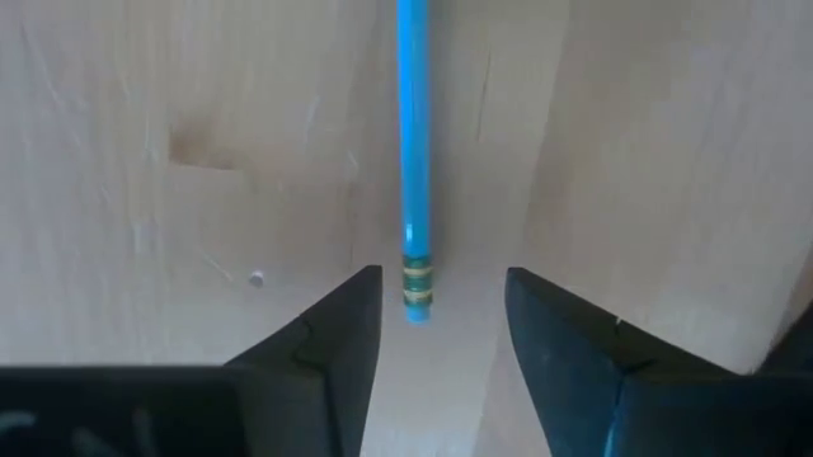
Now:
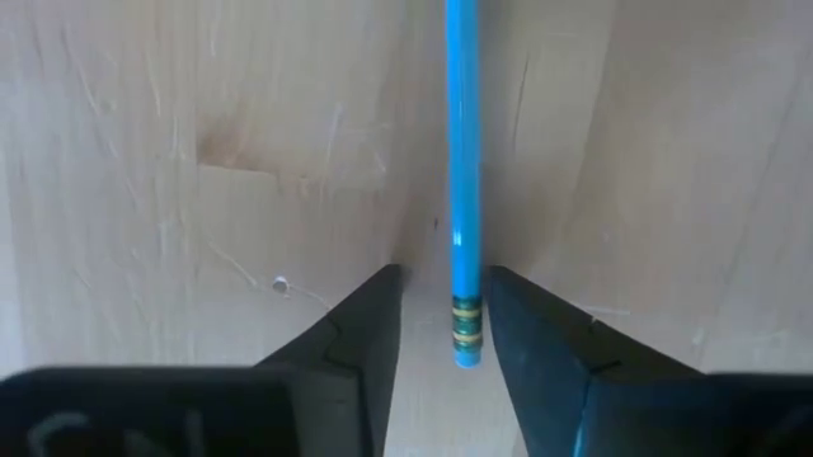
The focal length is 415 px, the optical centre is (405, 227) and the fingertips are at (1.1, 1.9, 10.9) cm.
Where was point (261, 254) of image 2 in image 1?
[236, 251]
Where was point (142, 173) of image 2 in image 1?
[113, 172]
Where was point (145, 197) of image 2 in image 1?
[117, 197]
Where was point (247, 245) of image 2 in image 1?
[222, 244]
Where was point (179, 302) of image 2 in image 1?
[155, 300]
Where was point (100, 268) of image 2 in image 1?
[75, 269]
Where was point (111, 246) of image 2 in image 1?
[85, 248]
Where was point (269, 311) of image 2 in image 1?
[246, 306]
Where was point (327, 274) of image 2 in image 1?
[301, 269]
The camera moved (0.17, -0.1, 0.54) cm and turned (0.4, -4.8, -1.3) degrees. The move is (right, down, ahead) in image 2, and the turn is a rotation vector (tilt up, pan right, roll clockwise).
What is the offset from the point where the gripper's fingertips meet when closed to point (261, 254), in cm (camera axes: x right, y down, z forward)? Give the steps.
Match in image 1: (236, 251)
Lens distortion: small
Corrected for the turn = (236, 251) rotated by (-0.4, 4.8, 1.3) degrees = (275, 250)
Disparity in x = 275 - 261 = 14 px
Pixels from centre = 275 - 405 = -130 px
Depth = (focal length * move right - pixels from centre * move ahead) / disparity = (415 * 0.17 - (-130) * 0.54) / 14 = (70.55 - (-70.2)) / 14 = 140.75 / 14 = 10.1 cm
Right of the camera = (x - centre x) * depth / focal length = (261 - 405) * 10.1 / 415 = -3.5 cm
Down from the camera = (y - centre y) * depth / focal length = (254 - 227) * 10.1 / 415 = 0.7 cm
From the fingertips = (right, down, depth) - fingertips = (-3.5, 0.7, 10.1) - (1.1, 1.9, 10.9) = (-4.6, -1.2, -0.8) cm
Between the fingers? maybe
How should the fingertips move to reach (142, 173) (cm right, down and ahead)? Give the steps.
Match in image 1: (113, 172)
Lens distortion: small
Corrected for the turn = (113, 172) rotated by (-0.4, 4.8, 1.3) degrees = (164, 172)
Disparity in x = 164 - 142 = 22 px
Pixels from centre = 164 - 405 = -241 px
Depth = (focal length * move right - pixels from centre * move ahead) / disparity = (415 * 0.17 - (-241) * 0.54) / 22 = (70.55 - (-130.14)) / 22 = 200.69 / 22 = 9.1 cm
Right of the camera = (x - centre x) * depth / focal length = (142 - 405) * 9.1 / 415 = -5.8 cm
Down from the camera = (y - centre y) * depth / focal length = (173 - 227) * 9.1 / 415 = -1.2 cm
From the fingertips = (right, down, depth) - fingertips = (-5.8, -1.2, 9.1) - (1.1, 1.9, 10.9) = (-6.9, -3.1, -1.8) cm
Between the fingers? no
